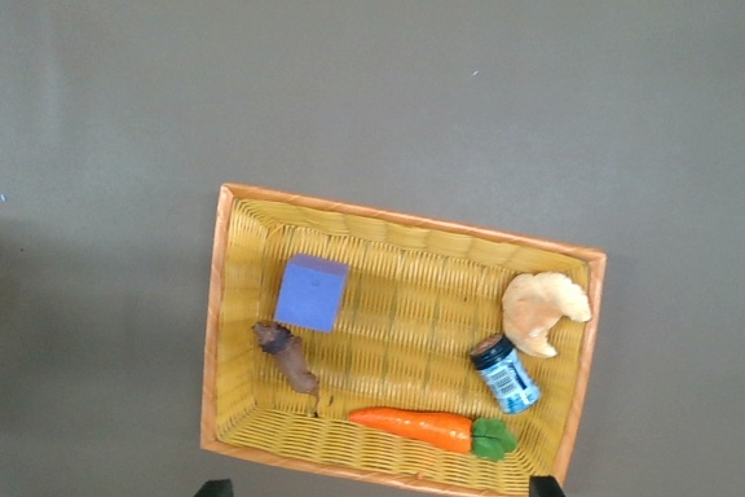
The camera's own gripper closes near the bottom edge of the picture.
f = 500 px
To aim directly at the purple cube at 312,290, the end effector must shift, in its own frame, up.
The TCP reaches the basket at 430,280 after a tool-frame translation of 1.2 inches to the right, 1.5 inches up and 16.0 inches forward.
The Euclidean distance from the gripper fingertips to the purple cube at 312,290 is 14.1 inches.
